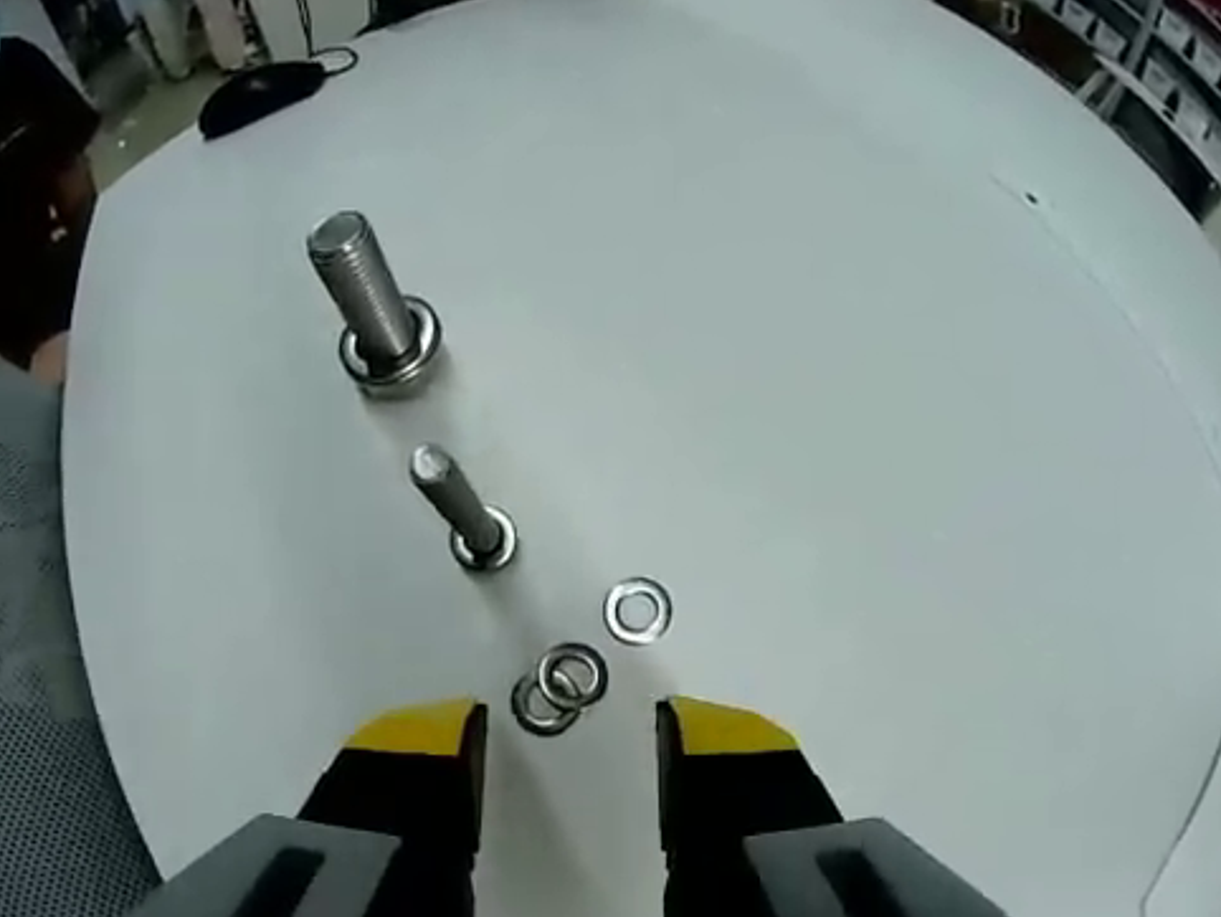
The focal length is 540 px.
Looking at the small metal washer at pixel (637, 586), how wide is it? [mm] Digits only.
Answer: 19
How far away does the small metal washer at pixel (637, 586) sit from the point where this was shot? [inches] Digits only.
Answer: 5.9
